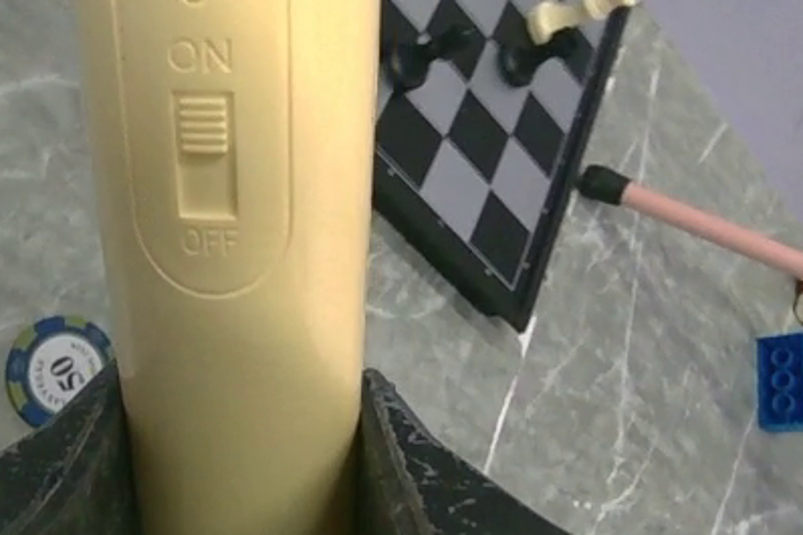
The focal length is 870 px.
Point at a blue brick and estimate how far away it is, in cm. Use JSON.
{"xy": [785, 356], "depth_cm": 59.0}
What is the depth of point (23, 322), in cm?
28.6
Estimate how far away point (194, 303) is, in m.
0.100
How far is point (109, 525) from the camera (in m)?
0.103
